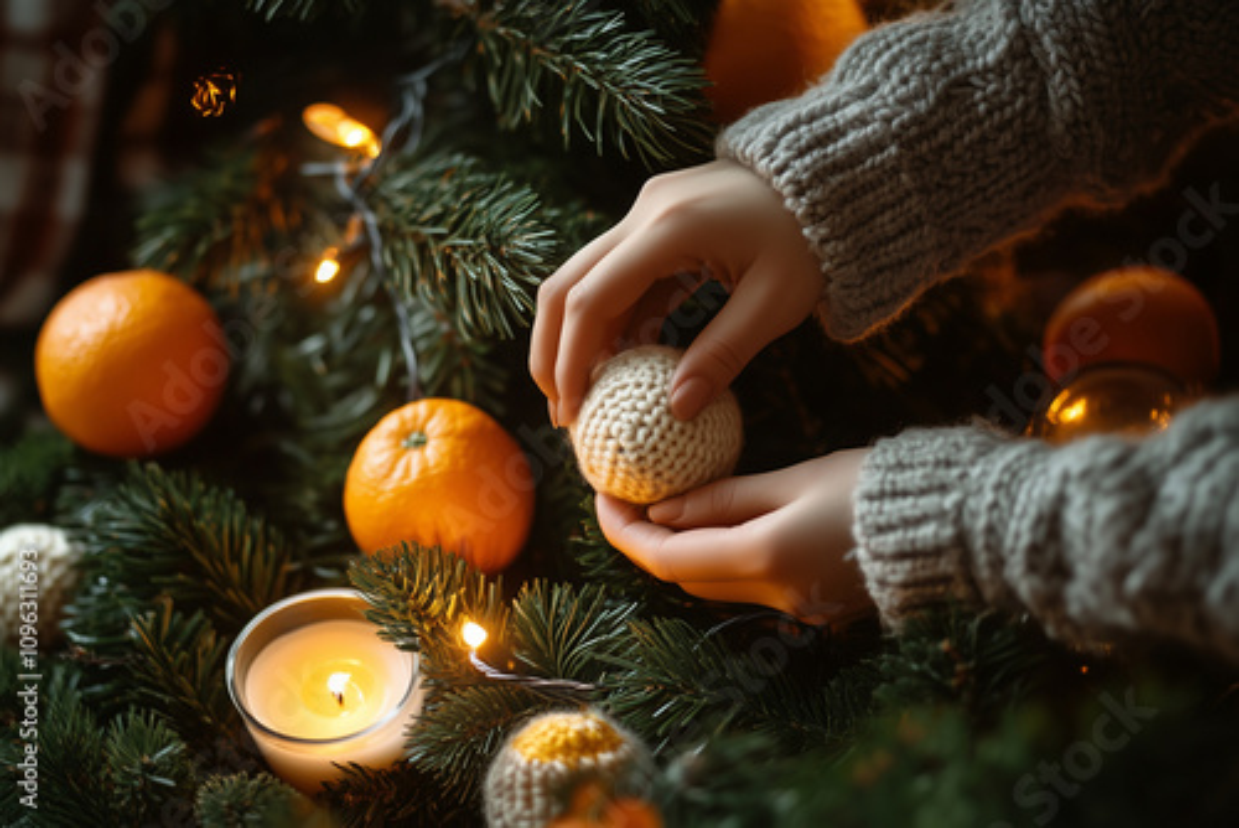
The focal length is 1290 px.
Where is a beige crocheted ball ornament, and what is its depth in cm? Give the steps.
Position in the image: (650, 430)
Endpoints: (583, 407), (737, 459)
Span in the image = √((737 − 583)² + (459 − 407)²) = 163 px
Real span ≈ 5.9 cm
Depth = focal length × real span ÷ span in the image = 1290 × 5.9 ÷ 163 = 46.7 cm
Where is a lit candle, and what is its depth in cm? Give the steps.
Position in the image: (323, 687)
Endpoints: (266, 611), (380, 767)
Span in the image = √((380 − 266)² + (767 − 611)²) = 193 px
Real span ≈ 7.9 cm
Depth = focal length × real span ÷ span in the image = 1290 × 7.9 ÷ 193 = 52.8 cm
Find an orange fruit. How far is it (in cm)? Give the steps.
Position in the image: (132, 363)
Endpoints: (40, 390), (224, 338)
Span in the image = √((224 − 40)² + (390 − 338)²) = 191 px
Real span ≈ 8.8 cm
Depth = focal length × real span ÷ span in the image = 1290 × 8.8 ÷ 191 = 59.4 cm
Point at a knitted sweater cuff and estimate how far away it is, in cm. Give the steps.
Position in the image: (918, 519)
Endpoints: (898, 625), (930, 430)
Span in the image = √((930 − 898)² + (625 − 430)²) = 198 px
Real span ≈ 6.8 cm
Depth = focal length × real span ÷ span in the image = 1290 × 6.8 ÷ 198 = 44.3 cm
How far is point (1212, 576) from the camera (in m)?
0.39
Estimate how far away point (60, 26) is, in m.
0.71
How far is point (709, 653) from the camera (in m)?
0.48
